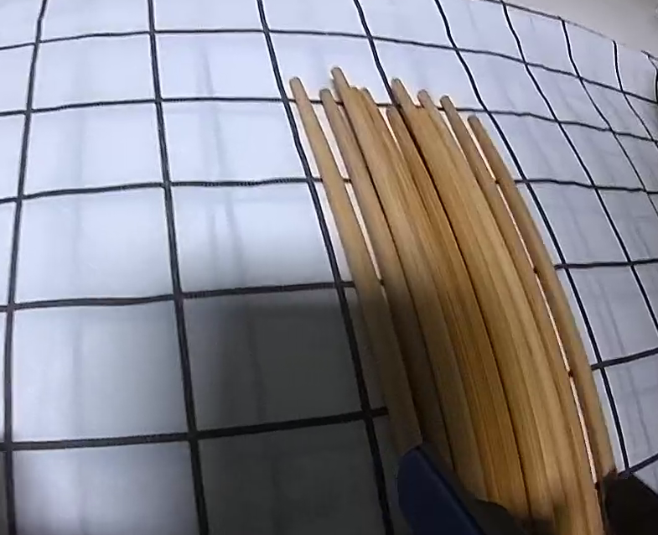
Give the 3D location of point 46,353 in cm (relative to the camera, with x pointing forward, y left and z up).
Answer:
(11.8, 7.3, -2.2)

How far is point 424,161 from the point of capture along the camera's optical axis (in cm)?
19.2

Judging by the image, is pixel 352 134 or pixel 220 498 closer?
pixel 220 498

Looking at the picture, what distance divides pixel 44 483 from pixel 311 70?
175mm

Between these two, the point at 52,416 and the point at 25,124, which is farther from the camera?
the point at 25,124

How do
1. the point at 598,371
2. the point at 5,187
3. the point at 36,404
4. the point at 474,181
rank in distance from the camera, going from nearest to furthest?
the point at 36,404 → the point at 5,187 → the point at 598,371 → the point at 474,181

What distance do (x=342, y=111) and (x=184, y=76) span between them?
61mm

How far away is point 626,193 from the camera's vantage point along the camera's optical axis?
0.742 feet

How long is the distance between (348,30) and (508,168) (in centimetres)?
9.1

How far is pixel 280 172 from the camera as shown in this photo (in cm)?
16.9

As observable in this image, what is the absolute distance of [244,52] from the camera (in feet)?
0.634

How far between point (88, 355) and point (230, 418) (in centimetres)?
4.1

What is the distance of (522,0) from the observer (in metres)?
0.319

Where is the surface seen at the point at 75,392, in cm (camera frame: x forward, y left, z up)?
(11.5, 6.3, -3.2)

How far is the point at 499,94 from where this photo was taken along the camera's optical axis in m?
0.230

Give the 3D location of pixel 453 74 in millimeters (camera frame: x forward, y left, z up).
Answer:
(225, -62, 89)

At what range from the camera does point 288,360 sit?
0.450 feet

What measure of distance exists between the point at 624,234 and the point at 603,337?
0.062 m

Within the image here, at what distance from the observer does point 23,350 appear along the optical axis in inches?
4.55

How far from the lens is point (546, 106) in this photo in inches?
9.42

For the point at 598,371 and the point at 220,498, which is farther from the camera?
the point at 598,371

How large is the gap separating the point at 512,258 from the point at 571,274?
0.030m

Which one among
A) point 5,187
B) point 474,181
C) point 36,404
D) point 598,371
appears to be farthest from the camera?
point 474,181
